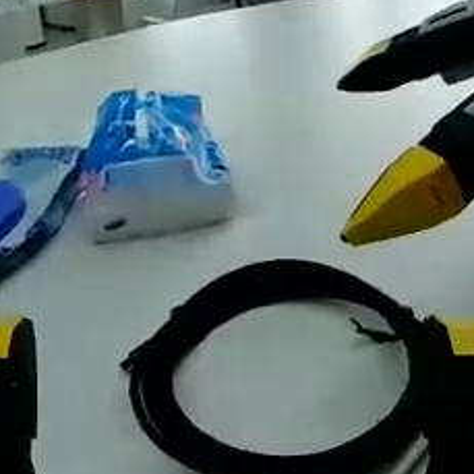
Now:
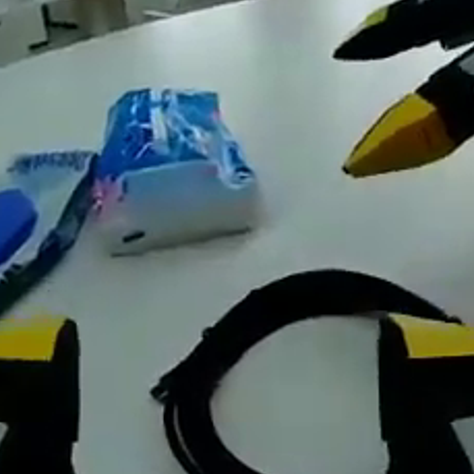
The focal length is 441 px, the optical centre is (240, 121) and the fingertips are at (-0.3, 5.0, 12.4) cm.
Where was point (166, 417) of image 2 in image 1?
[132, 389]
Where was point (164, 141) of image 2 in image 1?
[146, 138]
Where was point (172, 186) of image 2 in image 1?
[151, 179]
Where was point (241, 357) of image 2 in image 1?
[206, 336]
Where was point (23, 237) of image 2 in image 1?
[13, 222]
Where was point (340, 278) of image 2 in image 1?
[300, 267]
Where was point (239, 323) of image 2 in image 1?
[205, 305]
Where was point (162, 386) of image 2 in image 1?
[130, 359]
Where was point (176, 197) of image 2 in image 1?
[156, 190]
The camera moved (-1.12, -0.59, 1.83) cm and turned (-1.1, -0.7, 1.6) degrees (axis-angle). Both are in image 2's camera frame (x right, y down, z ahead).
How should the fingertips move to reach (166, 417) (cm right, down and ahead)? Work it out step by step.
In image 1: (132, 389)
Lens distortion: too large to triangulate
Depth: about 14.5 cm
Right of the camera: about -2.9 cm
Down from the camera: about 11.8 cm
From the fingertips = (right, down, depth) - fingertips = (-2.9, 11.8, 14.5) - (-0.3, 5.0, 12.4) = (-2.6, 6.8, 2.1) cm
Between the fingers? no
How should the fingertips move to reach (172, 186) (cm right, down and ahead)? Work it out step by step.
In image 1: (151, 179)
Lens distortion: small
Without the rotation = (151, 179) rotated by (1.1, 0.7, -1.6) degrees = (158, 173)
Parallax in x = 158 - 172 = -14 px
Pixels from centre = 158 - 240 = -82 px
Depth = (focal length * move right - pixels from centre * move ahead) / parallax = (441 * (-1.12) - (-82) * 1.83) / (-14) = (-493.92 - (-150.06)) / (-14) = -343.86 / (-14) = 24.6 cm
Right of the camera = (x - centre x) * depth / focal length = (172 - 240) * 24.6 / 441 = -3.8 cm
Down from the camera = (y - centre y) * depth / focal length = (186 - 121) * 24.6 / 441 = 3.6 cm
From the fingertips = (right, down, depth) - fingertips = (-3.8, 3.6, 24.6) - (-0.3, 5.0, 12.4) = (-3.5, -1.4, 12.2) cm
Between the fingers? no
